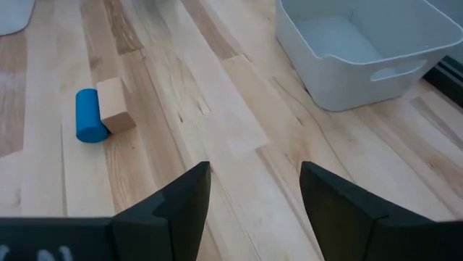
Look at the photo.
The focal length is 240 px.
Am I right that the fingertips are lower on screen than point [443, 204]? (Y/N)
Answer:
N.
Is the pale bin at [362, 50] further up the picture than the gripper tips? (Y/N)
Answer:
Y.
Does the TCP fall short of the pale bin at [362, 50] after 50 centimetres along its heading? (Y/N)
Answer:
N
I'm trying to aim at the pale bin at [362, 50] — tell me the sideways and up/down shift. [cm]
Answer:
Getting the TCP in line with the pale bin at [362, 50] takes 17.2 centimetres right and 4.8 centimetres up.
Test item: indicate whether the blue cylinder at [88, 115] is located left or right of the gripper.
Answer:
Horizontally, the blue cylinder at [88, 115] is offset from the gripper to the left.
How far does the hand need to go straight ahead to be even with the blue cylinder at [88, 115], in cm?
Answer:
In the pointing direction, the distance still to close between the jaws and the blue cylinder at [88, 115] is 15.3 centimetres.
